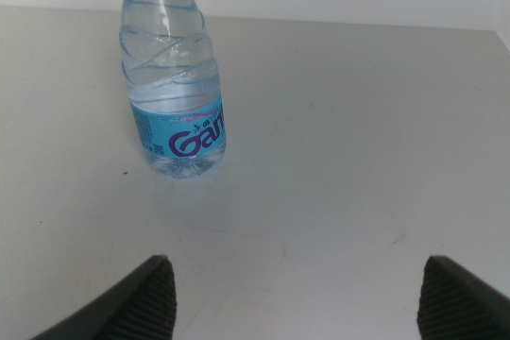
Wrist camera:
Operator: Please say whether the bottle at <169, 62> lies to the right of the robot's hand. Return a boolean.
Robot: false
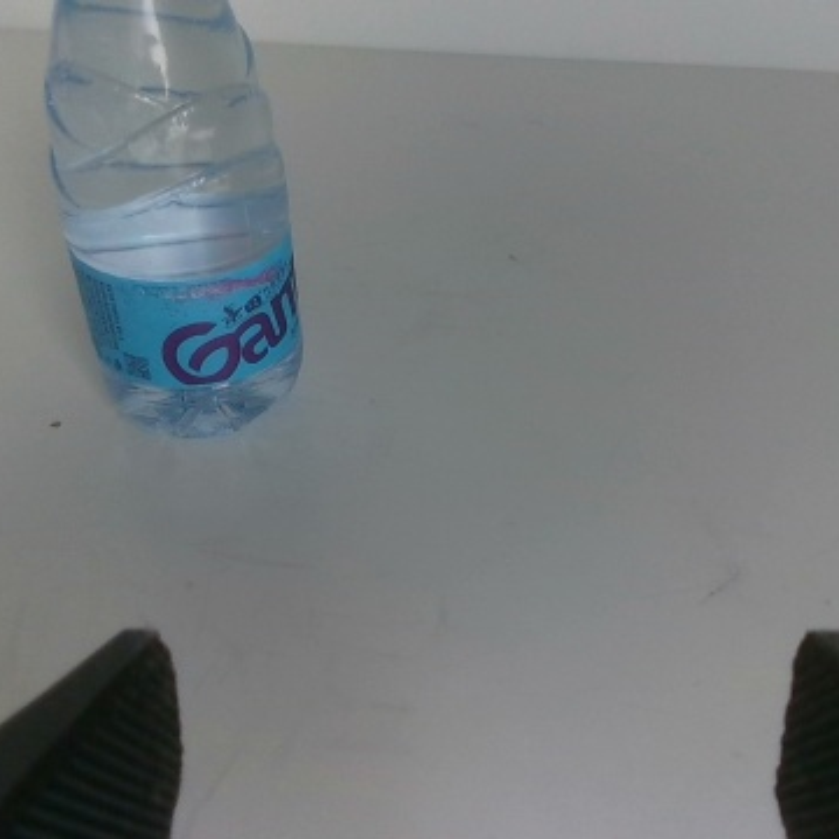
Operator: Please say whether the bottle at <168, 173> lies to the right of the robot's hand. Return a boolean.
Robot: false
